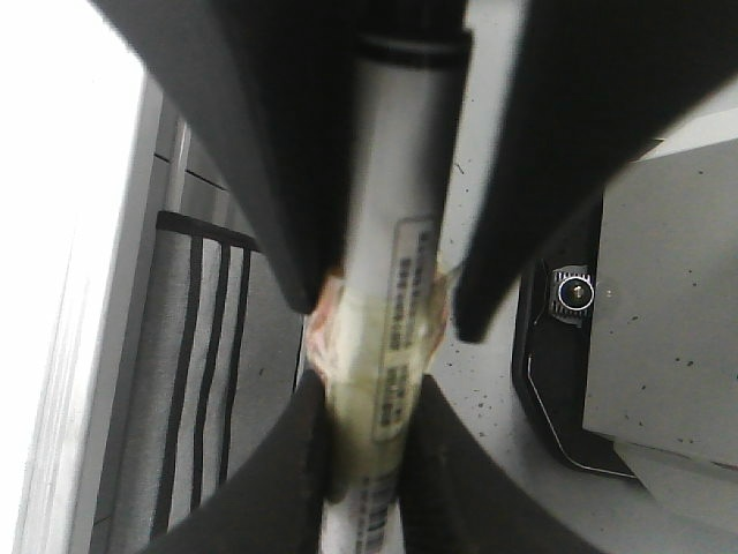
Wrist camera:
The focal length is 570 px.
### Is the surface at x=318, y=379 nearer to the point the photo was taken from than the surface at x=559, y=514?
yes

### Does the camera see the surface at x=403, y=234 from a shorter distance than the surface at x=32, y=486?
yes

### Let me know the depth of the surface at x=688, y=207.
60.7 cm

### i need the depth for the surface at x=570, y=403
84.9 cm

